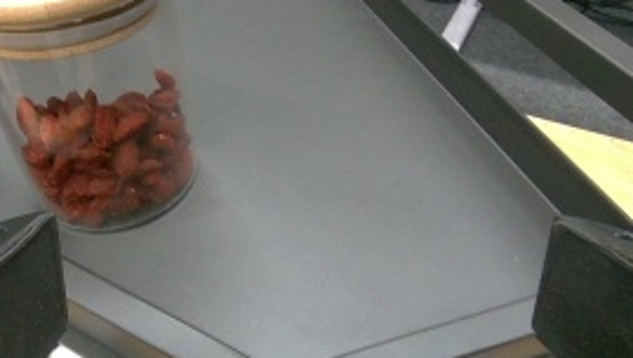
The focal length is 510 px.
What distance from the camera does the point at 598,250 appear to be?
0.081 m

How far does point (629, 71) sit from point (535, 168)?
0.050m

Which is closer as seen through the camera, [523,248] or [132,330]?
[132,330]

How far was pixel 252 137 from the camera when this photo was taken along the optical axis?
0.215 m

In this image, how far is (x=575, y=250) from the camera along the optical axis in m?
0.085

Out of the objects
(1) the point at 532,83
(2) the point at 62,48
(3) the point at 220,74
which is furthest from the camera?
(1) the point at 532,83

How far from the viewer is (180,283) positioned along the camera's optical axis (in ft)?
0.535

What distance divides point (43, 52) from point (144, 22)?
2.8cm

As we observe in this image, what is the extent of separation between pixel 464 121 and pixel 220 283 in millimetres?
130

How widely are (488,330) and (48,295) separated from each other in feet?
0.353

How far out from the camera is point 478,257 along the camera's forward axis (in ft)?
0.591

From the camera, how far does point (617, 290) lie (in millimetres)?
77

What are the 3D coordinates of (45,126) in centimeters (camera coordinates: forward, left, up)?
(14.4, 8.0, 1.6)

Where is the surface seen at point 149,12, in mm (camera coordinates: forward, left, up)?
(138, 46, 46)

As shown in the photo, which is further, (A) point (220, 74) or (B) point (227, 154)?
(A) point (220, 74)

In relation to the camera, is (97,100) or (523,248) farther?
(523,248)

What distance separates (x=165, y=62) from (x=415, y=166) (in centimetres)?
10.6

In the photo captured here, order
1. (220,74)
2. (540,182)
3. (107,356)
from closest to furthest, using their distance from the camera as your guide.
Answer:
(107,356) < (540,182) < (220,74)

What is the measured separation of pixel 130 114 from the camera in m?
0.152

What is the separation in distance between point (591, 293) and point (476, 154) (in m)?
0.139

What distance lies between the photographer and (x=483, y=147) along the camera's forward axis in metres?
0.220

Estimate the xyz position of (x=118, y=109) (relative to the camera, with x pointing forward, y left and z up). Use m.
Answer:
(0.149, 0.060, 0.021)

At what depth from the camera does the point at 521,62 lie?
161.6 cm
